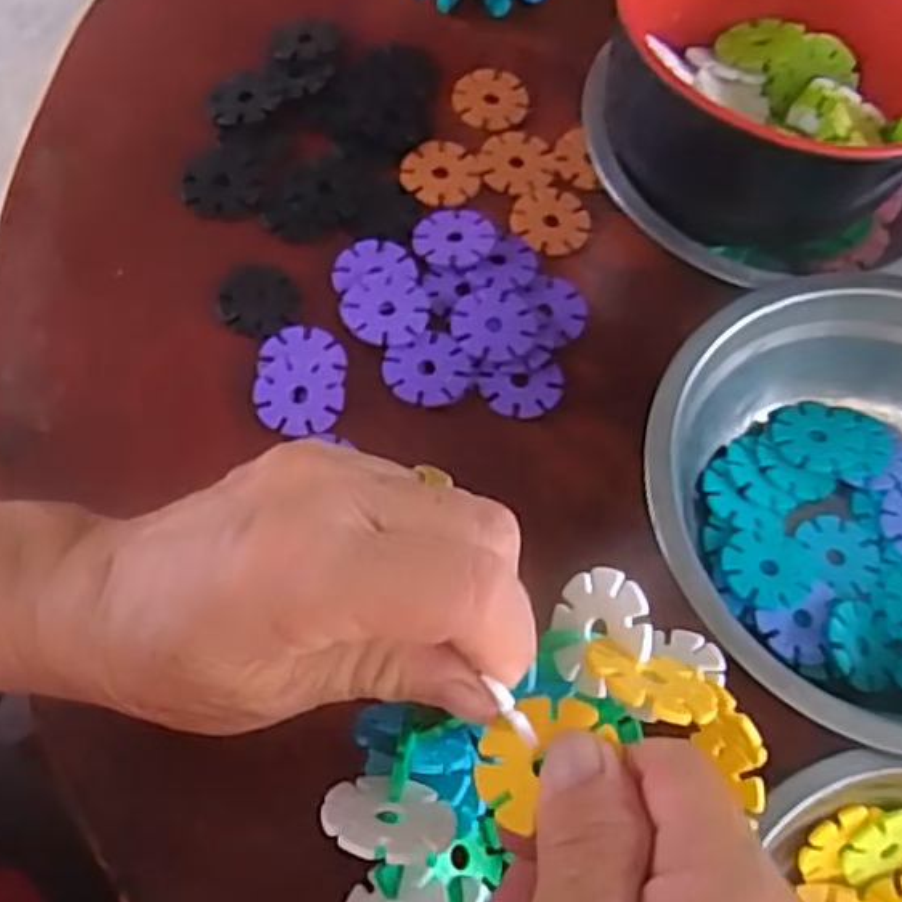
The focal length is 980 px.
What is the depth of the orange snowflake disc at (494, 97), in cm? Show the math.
Opposite edges: (450, 100), (530, 100)
Physical size ≈ 3.4 cm
Size in the image = 530 − 450 = 80 px
Depth = focal length × physical size / size in the image = 980 × 3.4 / 80 = 41.6 cm
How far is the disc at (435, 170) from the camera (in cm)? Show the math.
Opposite edges: (398, 174), (480, 174)
Physical size ≈ 3.4 cm
Size in the image = 480 − 398 = 82 px
Depth = focal length × physical size / size in the image = 980 × 3.4 / 82 = 40.6 cm
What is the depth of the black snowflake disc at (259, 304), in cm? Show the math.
Opposite edges: (216, 302), (302, 302)
Physical size ≈ 3.3 cm
Size in the image = 302 − 216 = 86 px
Depth = focal length × physical size / size in the image = 980 × 3.3 / 86 = 37.6 cm
